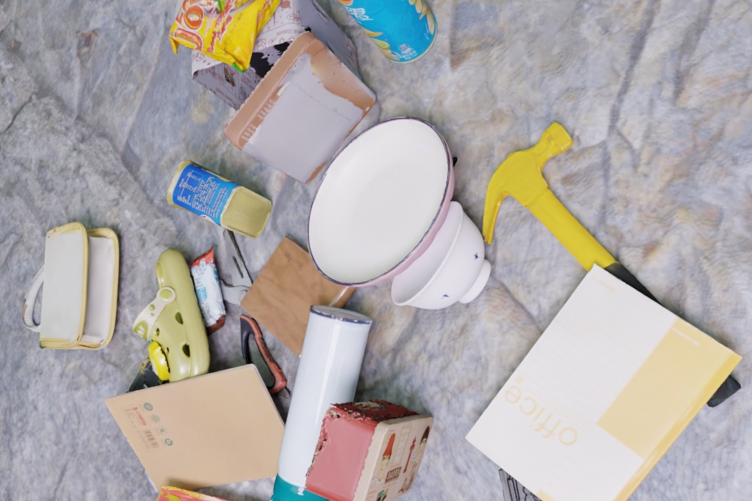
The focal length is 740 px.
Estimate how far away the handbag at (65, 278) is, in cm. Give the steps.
Edges: (70, 222), (70, 349)
True size ≈ 17.1 cm
Size in the image = 349 - 222 = 127 px
Depth = focal length · true size / size in the image = 740 · 17.1 / 127 = 99.6 cm
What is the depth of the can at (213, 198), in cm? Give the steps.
Edges: (171, 178), (267, 220)
True size ≈ 12.4 cm
Size in the image = √((267 - 171)² + (220 - 178)²) = 105 px
Depth = focal length · true size / size in the image = 740 · 12.4 / 105 = 87.4 cm
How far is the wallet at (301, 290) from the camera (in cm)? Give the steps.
Edges: (273, 251), (342, 306)
True size ≈ 10.0 cm
Size in the image = √((342 - 273)² + (306 - 251)²) = 88 px
Depth = focal length · true size / size in the image = 740 · 10.0 / 88 = 84.1 cm
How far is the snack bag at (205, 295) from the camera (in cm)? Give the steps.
Edges: (200, 255), (216, 330)
True size ≈ 9.2 cm
Size in the image = √((216 - 200)² + (330 - 255)²) = 77 px
Depth = focal length · true size / size in the image = 740 · 9.2 / 77 = 88.4 cm
